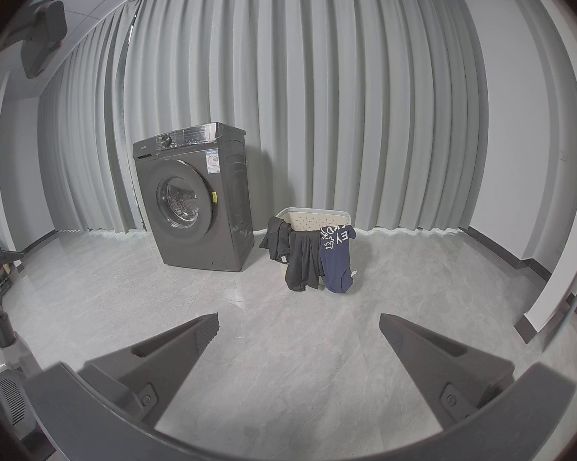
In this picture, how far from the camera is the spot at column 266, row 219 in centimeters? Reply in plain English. 152.3 cm or so.
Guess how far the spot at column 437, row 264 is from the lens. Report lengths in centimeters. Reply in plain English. 97.4 cm.
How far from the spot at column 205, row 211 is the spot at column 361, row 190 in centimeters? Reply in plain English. Best guess: 118.3 cm.
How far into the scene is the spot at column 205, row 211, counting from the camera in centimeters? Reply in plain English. Estimated at 83.1 cm.
